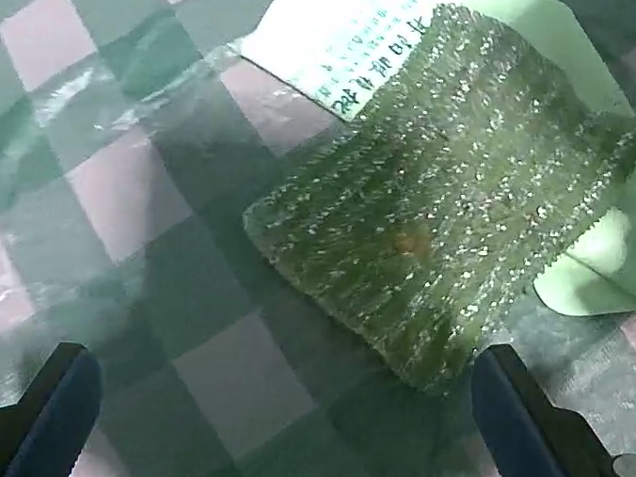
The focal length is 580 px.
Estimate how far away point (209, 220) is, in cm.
17.3
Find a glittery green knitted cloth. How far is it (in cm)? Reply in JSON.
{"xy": [471, 169], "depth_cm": 15.8}
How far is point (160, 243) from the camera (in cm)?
17.2
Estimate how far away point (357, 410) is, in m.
0.156
